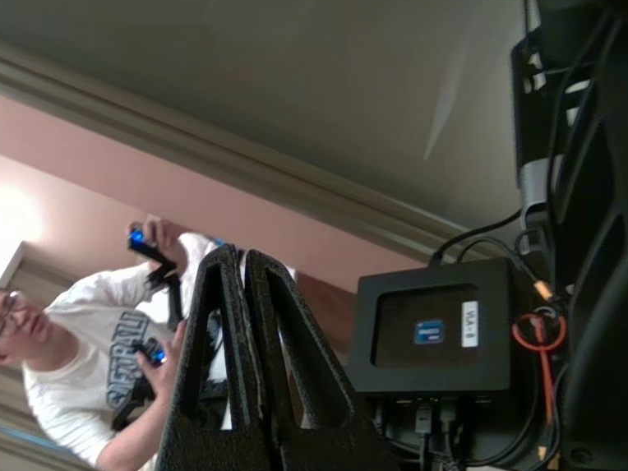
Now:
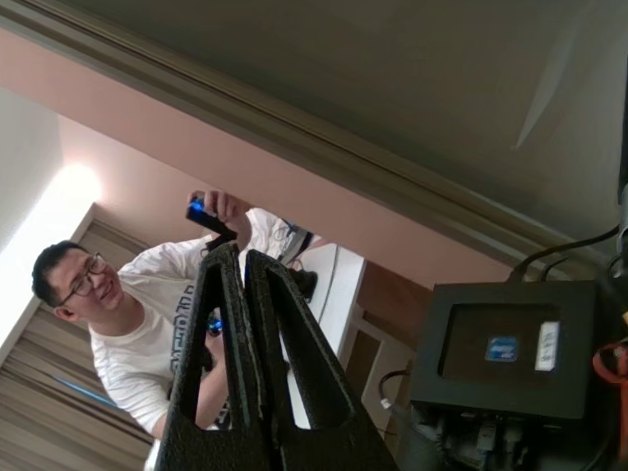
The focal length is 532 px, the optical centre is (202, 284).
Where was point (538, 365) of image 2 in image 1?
[464, 342]
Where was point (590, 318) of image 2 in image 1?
[505, 293]
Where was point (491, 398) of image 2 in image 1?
[423, 380]
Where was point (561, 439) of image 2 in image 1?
[493, 413]
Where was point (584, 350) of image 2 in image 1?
[503, 323]
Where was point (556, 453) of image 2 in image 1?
[489, 427]
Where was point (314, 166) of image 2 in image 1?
[237, 181]
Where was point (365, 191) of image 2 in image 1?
[288, 202]
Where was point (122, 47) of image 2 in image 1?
[35, 73]
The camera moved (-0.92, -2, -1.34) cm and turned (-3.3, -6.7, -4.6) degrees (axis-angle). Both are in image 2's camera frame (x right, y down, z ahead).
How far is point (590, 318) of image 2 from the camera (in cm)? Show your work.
Same point in image 1: (505, 293)
Lens distortion: small
Without the rotation = (505, 293) rotated by (3.3, 6.7, 4.6) degrees = (593, 291)
Shift in y = 291 - 318 = -27 px
Pixels from centre = 291 - 284 = 7 px
Depth = (focal length × move down - pixels from centre × move ahead) / shift = (532 × (-2) - 7 × (-1.34)) / (-27) = (-1064 - (-9.38)) / (-27) = -1054.62 / (-27) = 39.1 cm
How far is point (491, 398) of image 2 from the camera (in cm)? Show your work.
Same point in image 1: (423, 380)
Lens distortion: small
Without the rotation = (423, 380) rotated by (3.3, 6.7, 4.6) degrees = (489, 374)
Shift in y = 374 - 398 = -24 px
Pixels from centre = 374 - 284 = 90 px
Depth = (focal length × move down - pixels from centre × move ahead) / shift = (532 × (-2) - 90 × (-1.34)) / (-24) = (-1064 - (-120.6)) / (-24) = -943.4 / (-24) = 39.3 cm
